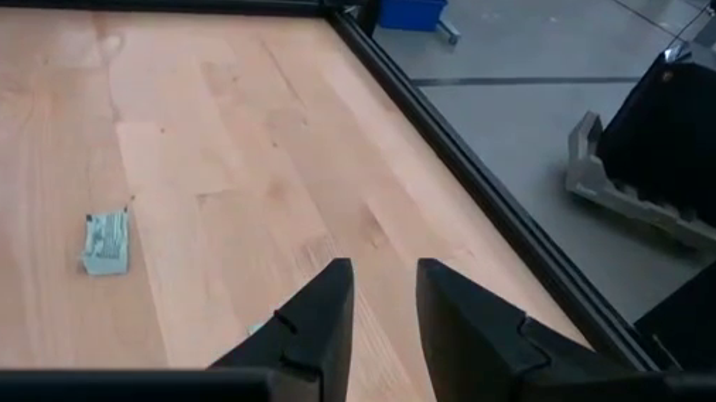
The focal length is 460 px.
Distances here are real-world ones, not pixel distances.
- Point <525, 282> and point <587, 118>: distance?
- Around 212.2 cm, point to point.
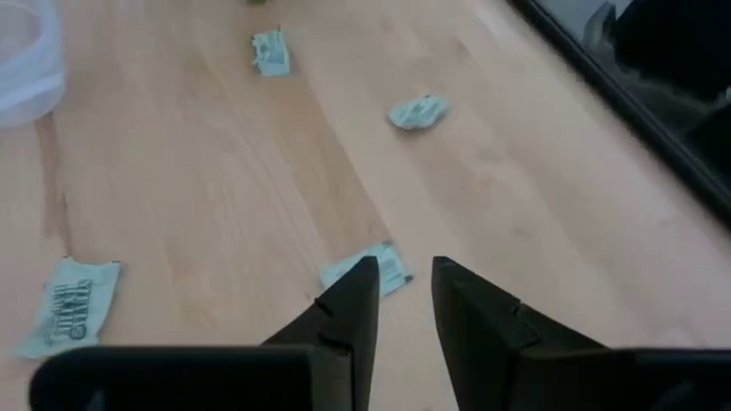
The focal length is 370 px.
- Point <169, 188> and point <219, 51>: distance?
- Around 14.3 cm, point to point.
